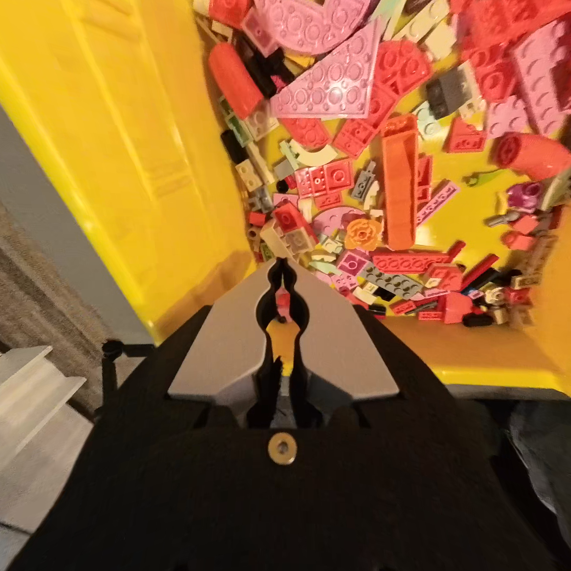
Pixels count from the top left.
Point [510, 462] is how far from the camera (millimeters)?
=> I'd say 443 mm.
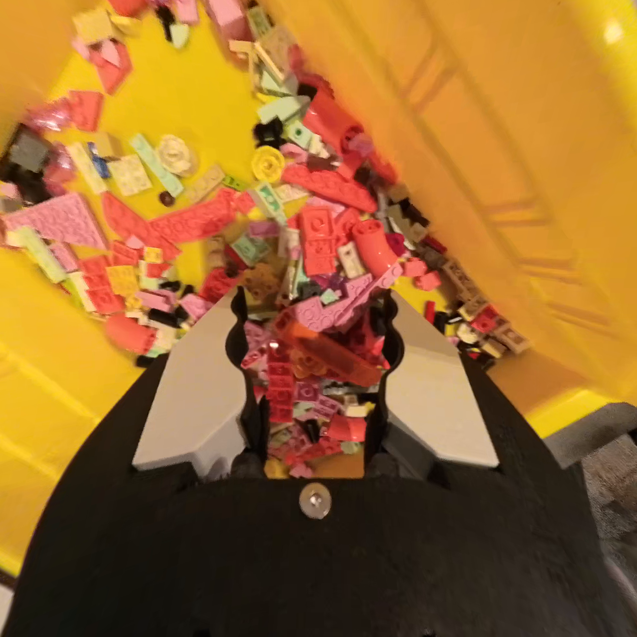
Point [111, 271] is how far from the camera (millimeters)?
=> I'd say 152 mm.
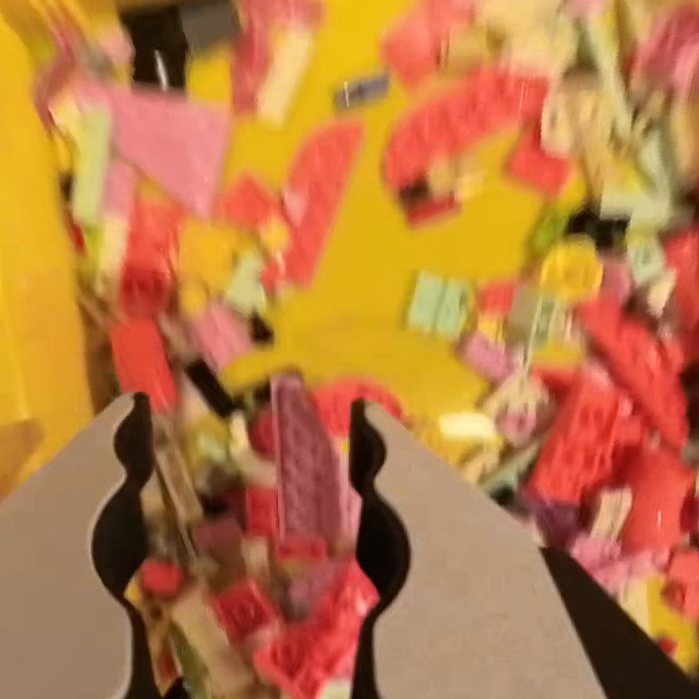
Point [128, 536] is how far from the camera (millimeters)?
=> I'd say 95 mm.
